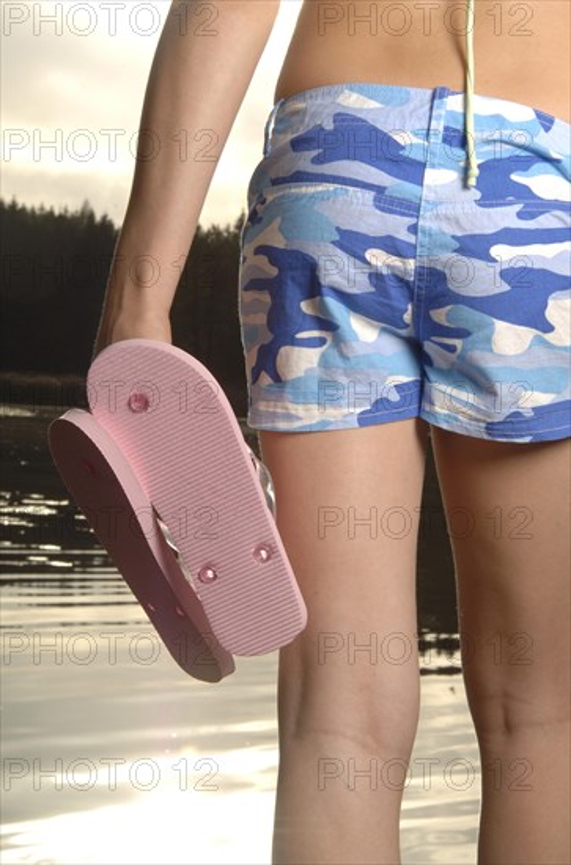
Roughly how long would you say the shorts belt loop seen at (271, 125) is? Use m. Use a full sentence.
Measured end to end, the shorts belt loop seen at (271, 125) is approximately 0.04 metres.
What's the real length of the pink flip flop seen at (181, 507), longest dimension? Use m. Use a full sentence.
At full length, the pink flip flop seen at (181, 507) measures close to 0.25 metres.
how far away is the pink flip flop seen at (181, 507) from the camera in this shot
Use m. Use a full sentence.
Relative to the camera, the pink flip flop seen at (181, 507) sits at a depth of 1.94 metres.
